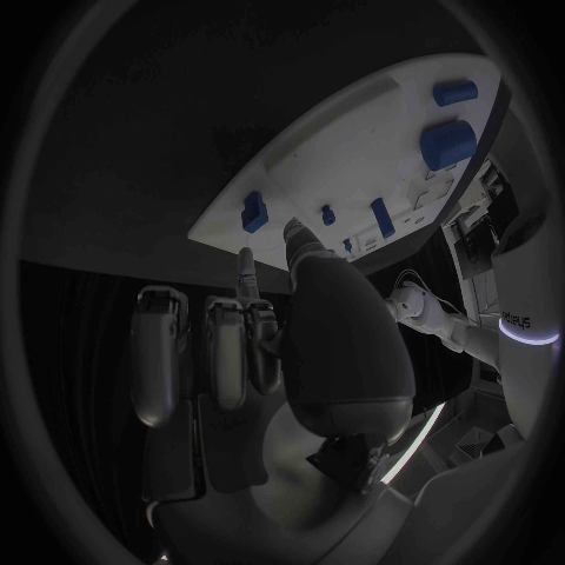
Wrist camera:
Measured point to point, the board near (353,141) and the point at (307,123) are 4 cm apart.
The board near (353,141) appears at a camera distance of 9 cm.
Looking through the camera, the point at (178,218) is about 14 cm away.
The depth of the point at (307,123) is 9 cm.
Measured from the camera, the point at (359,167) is 11 cm away.
